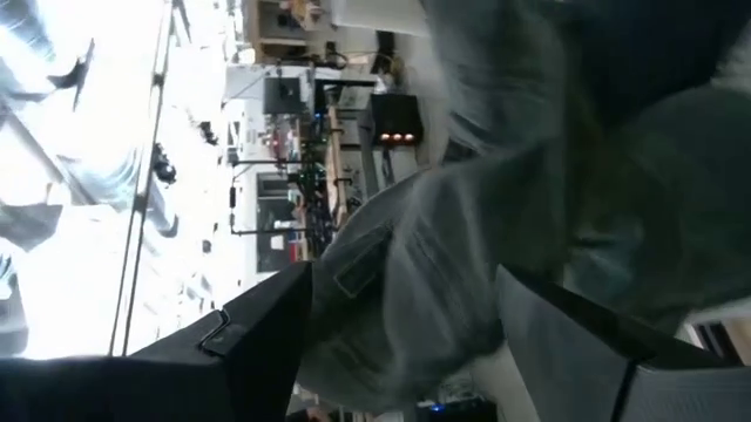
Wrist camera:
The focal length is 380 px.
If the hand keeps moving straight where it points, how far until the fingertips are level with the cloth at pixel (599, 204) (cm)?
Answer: Close to 17.8cm.
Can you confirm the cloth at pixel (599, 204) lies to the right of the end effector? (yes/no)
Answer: Yes.
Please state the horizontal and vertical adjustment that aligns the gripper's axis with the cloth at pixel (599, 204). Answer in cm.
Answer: It's 15.8cm right and 3.6cm down.
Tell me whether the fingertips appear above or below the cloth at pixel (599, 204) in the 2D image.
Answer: In the 2D image, the fingertips are below the cloth at pixel (599, 204).
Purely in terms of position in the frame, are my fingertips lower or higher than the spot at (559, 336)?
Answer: In the frame, the fingertips appear higher than the spot at (559, 336).
